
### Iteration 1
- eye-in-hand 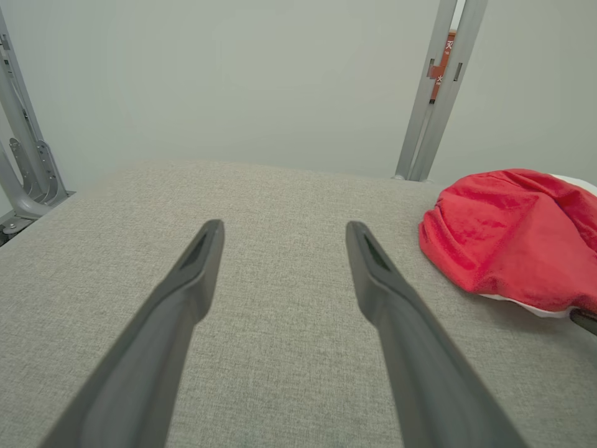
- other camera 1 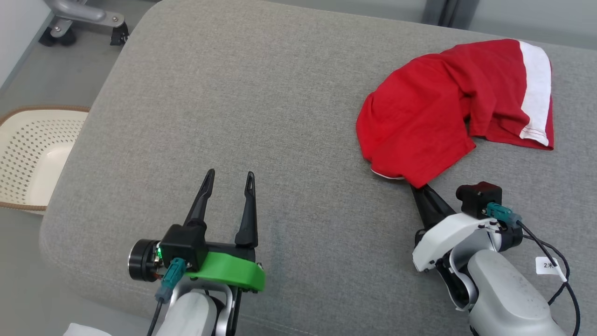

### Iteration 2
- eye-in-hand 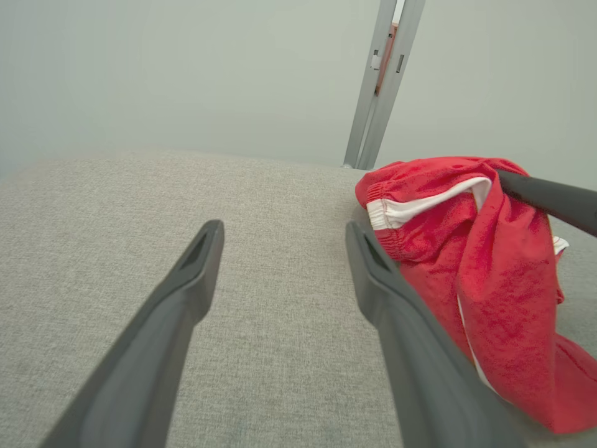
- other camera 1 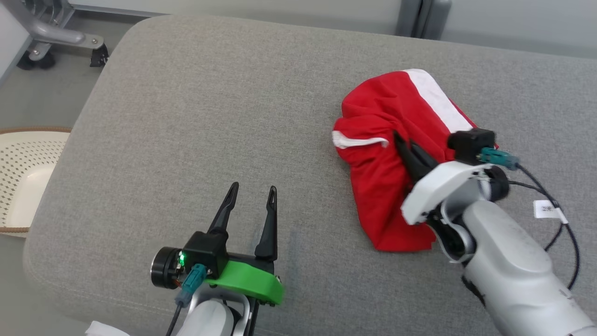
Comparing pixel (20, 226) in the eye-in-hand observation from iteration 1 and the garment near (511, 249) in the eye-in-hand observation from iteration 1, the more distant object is pixel (20, 226) in the eye-in-hand observation from iteration 1.
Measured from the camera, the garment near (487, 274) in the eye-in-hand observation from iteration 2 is 7.7 inches away.
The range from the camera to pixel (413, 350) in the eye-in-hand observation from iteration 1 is 2.6 inches.
